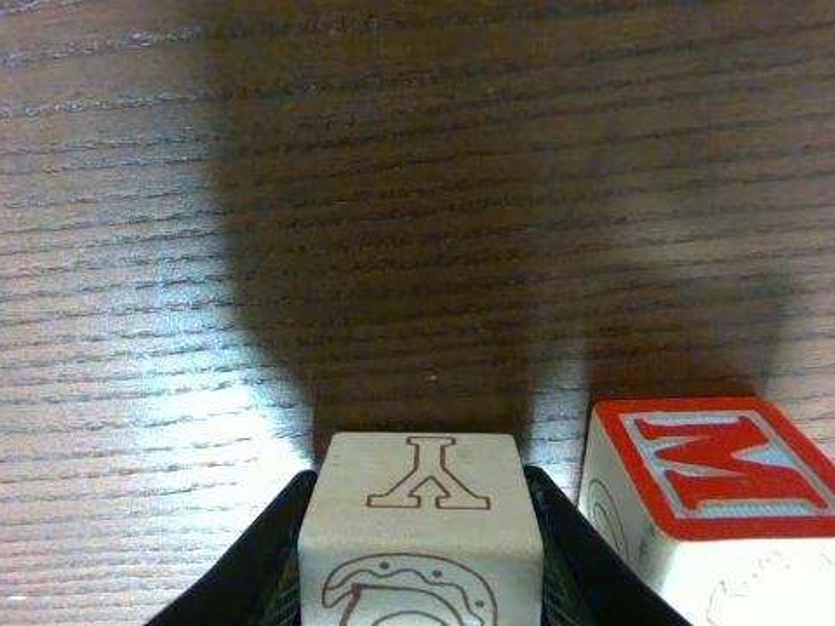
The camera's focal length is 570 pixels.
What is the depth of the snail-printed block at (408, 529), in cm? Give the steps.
True span ≈ 3.1 cm
Edges: (301, 529), (538, 529)
Span in the image = 538 − 301 = 237 px
Depth = focal length × true span ÷ span in the image = 570 × 3.1 ÷ 237 = 7.5 cm
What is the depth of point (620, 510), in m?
0.083
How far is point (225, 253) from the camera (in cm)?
8.4
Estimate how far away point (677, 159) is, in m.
0.079
